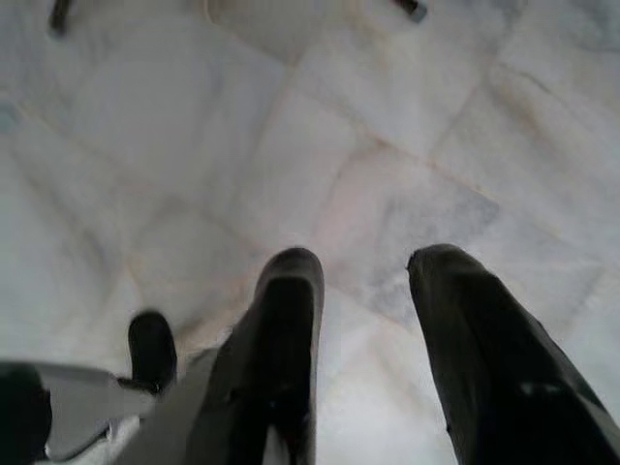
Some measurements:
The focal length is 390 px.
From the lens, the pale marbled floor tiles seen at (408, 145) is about 66 centimetres away.
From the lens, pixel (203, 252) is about 66 centimetres away.
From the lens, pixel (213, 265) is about 66 centimetres away.
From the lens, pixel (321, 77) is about 67 centimetres away.
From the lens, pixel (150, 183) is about 68 centimetres away.
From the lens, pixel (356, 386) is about 64 centimetres away.
